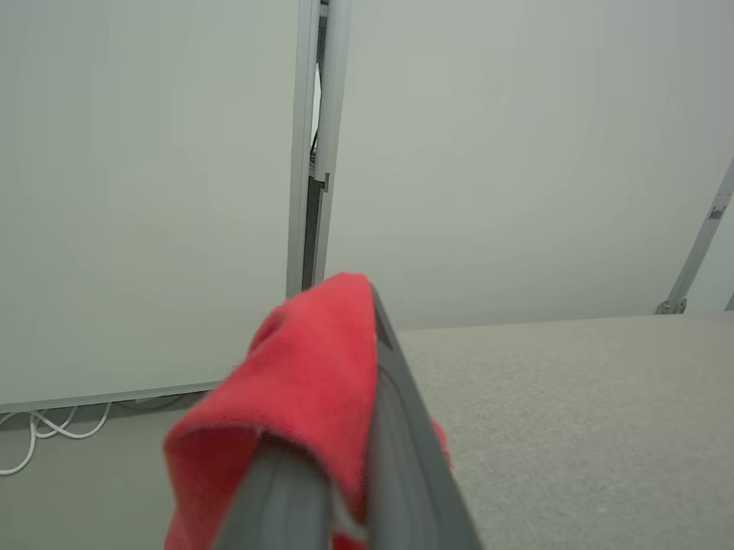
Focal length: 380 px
The camera is separated from pixel (74,21) by 45 cm.
From the viewpoint of this photo, pixel (537,53) is 69 cm away.
The estimated depth of pixel (508,39) from the camera is 65 cm.
